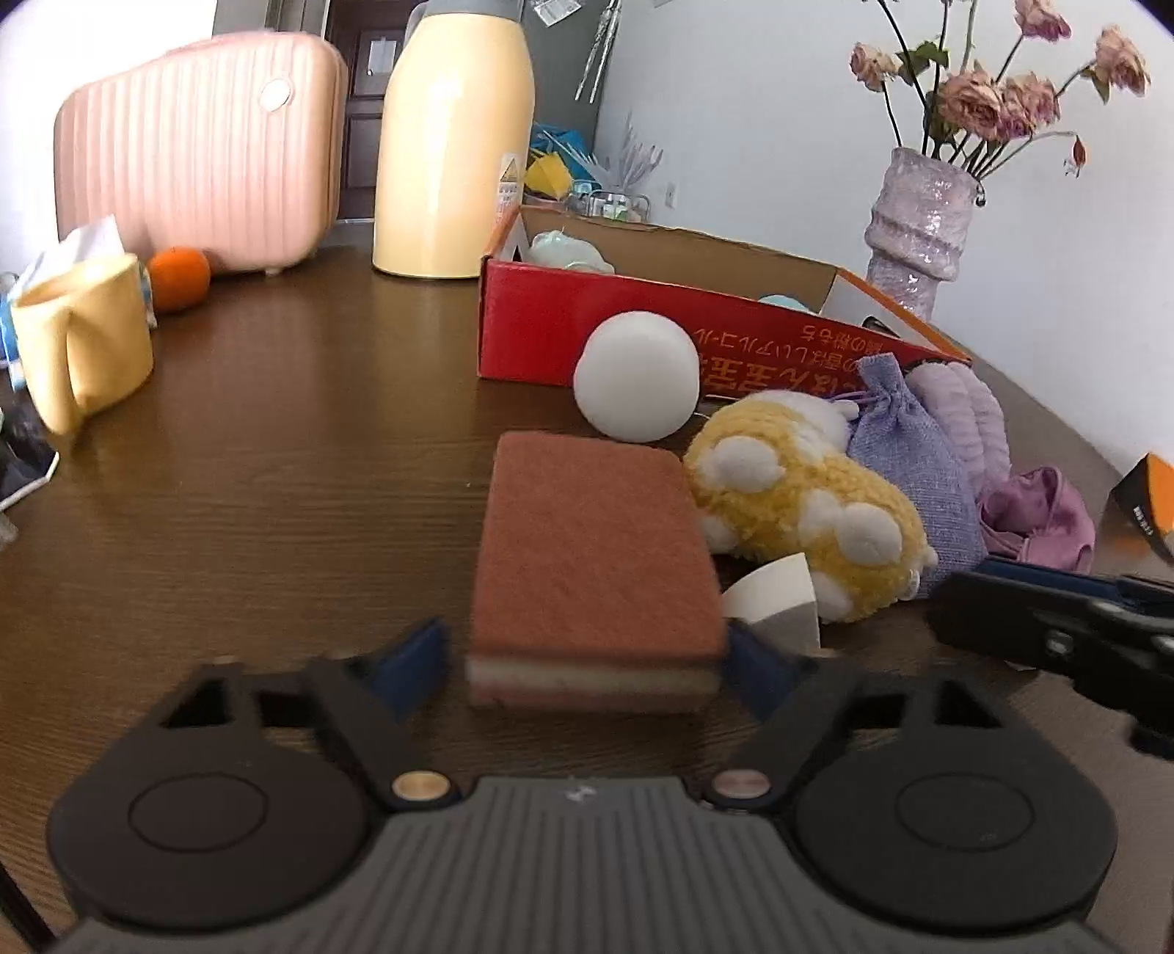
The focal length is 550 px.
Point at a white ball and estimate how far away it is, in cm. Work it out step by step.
Position in the image: (637, 372)
Opposite edges: (574, 377), (698, 377)
Apparent size = 698 - 574 = 124 px
Real size ≈ 5.9 cm
Depth = focal length · real size / apparent size = 550 · 5.9 / 124 = 26.2 cm
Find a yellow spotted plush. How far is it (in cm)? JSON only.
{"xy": [776, 485], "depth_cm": 18.2}
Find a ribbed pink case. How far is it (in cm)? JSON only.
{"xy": [189, 144], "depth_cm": 31.0}
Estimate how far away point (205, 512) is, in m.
0.19
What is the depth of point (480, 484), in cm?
22.9
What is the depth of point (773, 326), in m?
0.29
